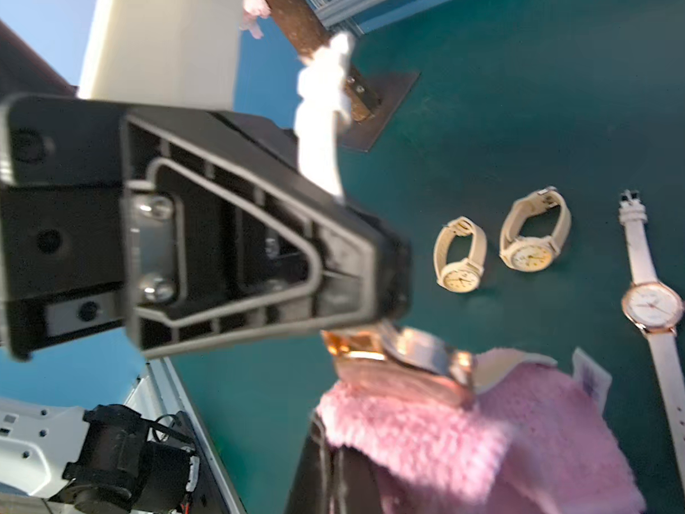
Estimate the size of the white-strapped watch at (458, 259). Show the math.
True span: about 7.2 cm
Endpoints: (454, 292), (464, 216)
Apparent span = sqrt((464 - 454)^2 + (292 - 216)^2) = 77 px
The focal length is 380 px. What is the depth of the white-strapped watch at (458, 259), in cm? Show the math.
Depth = focal length * true span / apparent span = 380 * 7.2 / 77 = 35.5 cm
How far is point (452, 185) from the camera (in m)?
0.42
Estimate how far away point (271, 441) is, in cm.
41.0
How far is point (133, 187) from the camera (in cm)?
10.4
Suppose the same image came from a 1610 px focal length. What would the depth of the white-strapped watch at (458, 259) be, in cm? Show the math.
Depth = focal length * true span / apparent span = 1610 * 7.2 / 77 = 150.5 cm
